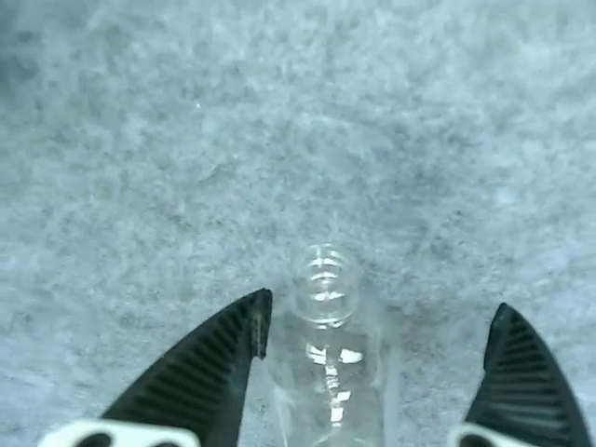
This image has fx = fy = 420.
Operator: Would point (212, 116) be farther from the viewpoint than point (376, 279)? Reply YES or NO.
Robot: NO
Operator: distance from point (521, 246) to point (251, 86)? Measure in centimeters.
Robot: Between point (521, 246) and point (251, 86), the distance is 8.8 centimetres.
Operator: how much behind point (251, 86) is point (266, 365)
Measure in centimeters.
Robot: Point (266, 365) sits deeper in the scene than point (251, 86), by 4.6 centimetres.
Operator: Say how far point (376, 279) is from point (266, 365). Measure in centimeters.
Robot: Point (266, 365) lies at a distance from point (376, 279) of about 5.4 centimetres.
